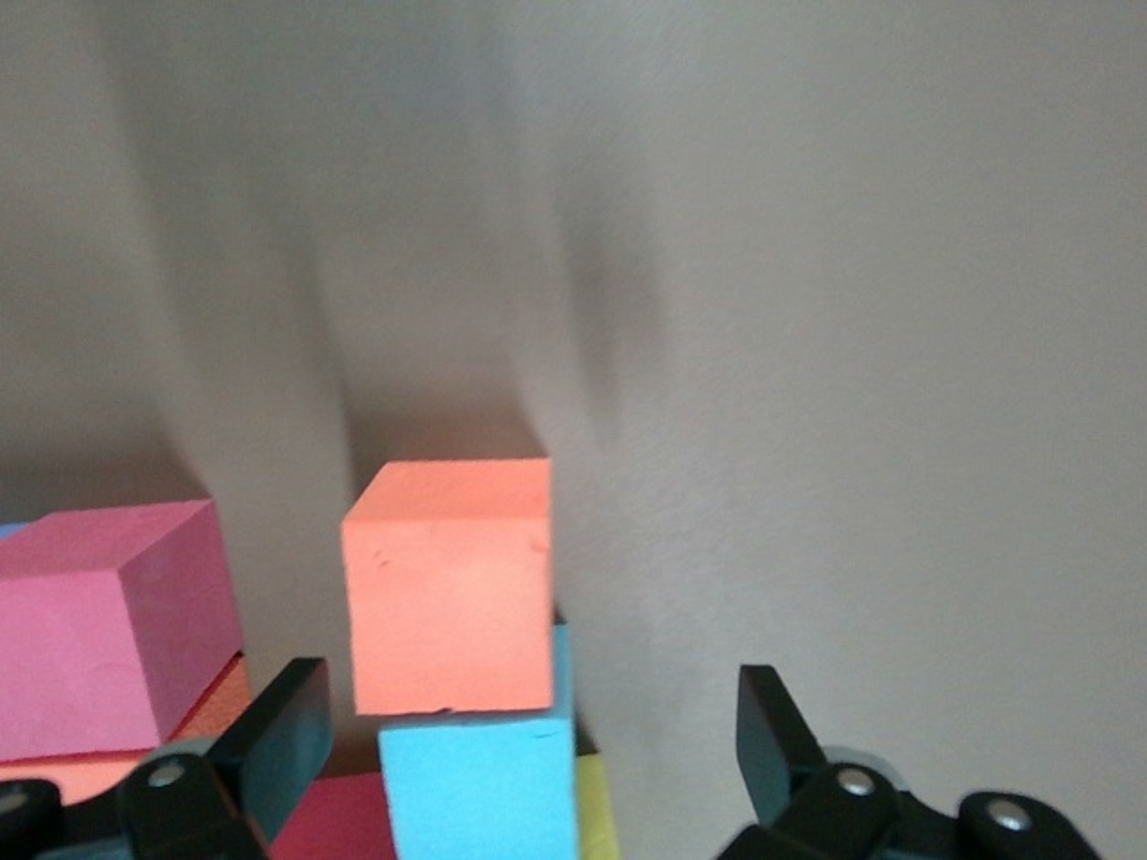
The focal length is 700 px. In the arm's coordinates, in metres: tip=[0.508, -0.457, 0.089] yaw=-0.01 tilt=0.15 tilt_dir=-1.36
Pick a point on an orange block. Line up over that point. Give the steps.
Orange block: at (90, 774)
Spot straight below the gripper: (538, 632)
Gap right in the image ≈ -0.140 m
Gap up in the image ≈ -0.048 m
Image right, in the arm's axes = (cos(yaw), sin(yaw)) = (cos(-0.01), sin(-0.01)) = (1.000, -0.010)
Image up, in the arm's axes = (-sin(yaw), cos(yaw)) = (0.010, 1.000)
Move = gap right × image right + gap up × image up = -0.140 × (1.000, -0.010) + (-0.048) × (0.010, 1.000) = (-0.140, -0.047) m
Goal = tip + move = (0.508, -0.457) + (-0.140, -0.047) = (0.368, -0.504) m
Distance to move = √((-0.140)² + (-0.047)²) = 0.148 m
Lined up before the move (within 0.02 m)? 0.148 ≥ 0.02, so no
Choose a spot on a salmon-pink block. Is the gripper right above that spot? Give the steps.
Salmon-pink block: at (443, 536)
Spot straight below the gripper: (538, 632)
Gap right in the image ≈ -0.024 m
Gap up in the image ≈ 0.030 m
Image right, in the arm's axes = (cos(yaw), sin(yaw)) = (cos(-0.01), sin(-0.01)) = (1.000, -0.010)
Image up, in the arm's axes = (-sin(yaw), cos(yaw)) = (0.010, 1.000)
Move = gap right × image right + gap up × image up = -0.024 × (1.000, -0.010) + 0.030 × (0.010, 1.000) = (-0.024, 0.030) m
Goal = tip + move = (0.508, -0.457) + (-0.024, 0.030) = (0.484, -0.427) m
Distance to move = √((-0.024)² + 0.030²) = 0.038 m
Lined up (within 0.02 m)? 0.038 ≥ 0.02, so no
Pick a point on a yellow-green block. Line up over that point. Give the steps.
Yellow-green block: at (595, 814)
Spot straight below the gripper: (538, 632)
Gap right in the image ≈ 0.018 m
Gap up in the image ≈ -0.122 m
Image right, in the arm's axes = (cos(yaw), sin(yaw)) = (cos(-0.01), sin(-0.01)) = (1.000, -0.010)
Image up, in the arm's axes = (-sin(yaw), cos(yaw)) = (0.010, 1.000)
Move = gap right × image right + gap up × image up = 0.018 × (1.000, -0.010) + (-0.122) × (0.010, 1.000) = (0.017, -0.122) m
Goal = tip + move = (0.508, -0.457) + (0.017, -0.122) = (0.525, -0.579) m
Distance to move = √(0.017² + (-0.122)²) = 0.123 m
Lined up before the move (within 0.02 m)? 0.123 ≥ 0.02, so no
